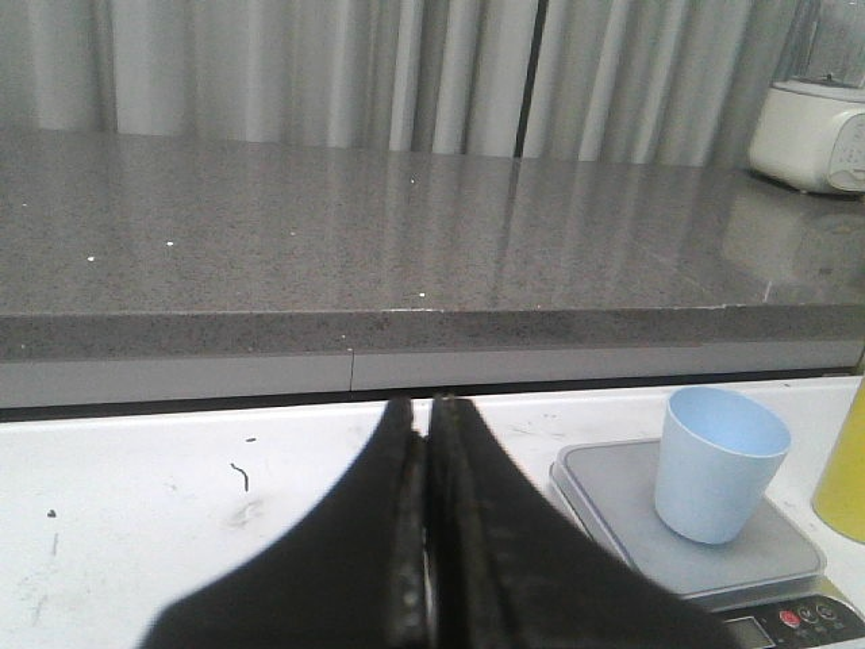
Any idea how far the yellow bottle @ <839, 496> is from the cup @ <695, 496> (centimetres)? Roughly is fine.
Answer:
Looks like 18 cm.
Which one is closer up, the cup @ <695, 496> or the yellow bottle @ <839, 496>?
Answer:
Pretty sure it's the cup.
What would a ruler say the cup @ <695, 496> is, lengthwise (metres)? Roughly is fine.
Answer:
0.10 m, roughly.
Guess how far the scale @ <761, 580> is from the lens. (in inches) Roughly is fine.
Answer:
The depth is 16 in.
